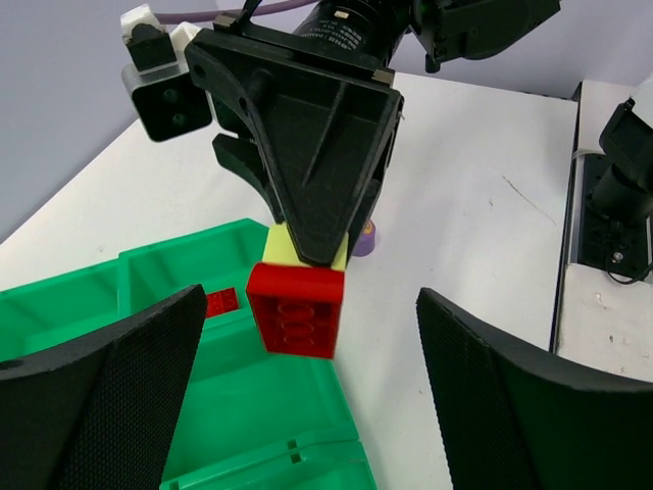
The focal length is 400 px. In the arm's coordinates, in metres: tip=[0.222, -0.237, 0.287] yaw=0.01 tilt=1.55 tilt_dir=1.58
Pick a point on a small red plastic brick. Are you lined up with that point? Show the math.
Small red plastic brick: pixel (296, 301)
Where the gripper would land if lowered vertically: (341, 437)
Offset right in the image ≈ -0.004 m
Offset up in the image ≈ -0.007 m (as if seen from straight overhead; perspective puts the point's pixel above the landing spot)
Image right, in the arm's axes = (cos(yaw), sin(yaw)) = (cos(0.01), sin(0.01)) = (1.000, 0.010)
Image up, in the arm's axes = (-sin(yaw), cos(yaw)) = (-0.010, 1.000)
Move = offset right × image right + offset up × image up = -0.004 × (1.000, 0.010) + (-0.007) × (-0.010, 1.000) = (-0.004, -0.007) m
Goal = tip + move = (0.222, -0.237) + (-0.004, -0.007) = (0.218, -0.244) m
Distance to move = √((-0.004)² + (-0.007)²) = 0.008 m
Lined up (within 0.02 m)? 0.008 < 0.02, so yes
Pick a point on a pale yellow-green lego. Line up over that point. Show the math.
Pale yellow-green lego: pixel (280, 252)
Where the gripper would land if lowered vertically: (341, 437)
Offset right in the image ≈ -0.011 m
Offset up in the image ≈ 0.015 m
Image right, in the arm's axes = (cos(yaw), sin(yaw)) = (cos(0.01), sin(0.01)) = (1.000, 0.010)
Image up, in the arm's axes = (-sin(yaw), cos(yaw)) = (-0.010, 1.000)
Move = offset right × image right + offset up × image up = -0.011 × (1.000, 0.010) + 0.015 × (-0.010, 1.000) = (-0.011, 0.015) m
Goal = tip + move = (0.222, -0.237) + (-0.011, 0.015) = (0.211, -0.222) m
Distance to move = √((-0.011)² + 0.015²) = 0.019 m
Already lined up (within 0.02 m)? 0.019 < 0.02, so yes
